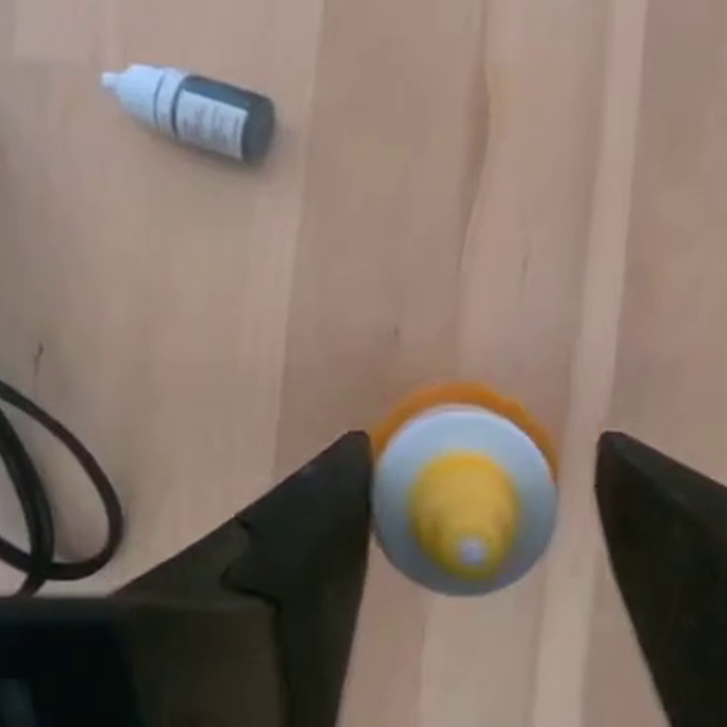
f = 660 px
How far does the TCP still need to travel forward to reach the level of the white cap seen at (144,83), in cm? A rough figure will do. Still 10 centimetres.
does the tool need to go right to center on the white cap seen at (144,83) No
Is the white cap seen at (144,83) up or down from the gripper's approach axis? You'd move up.
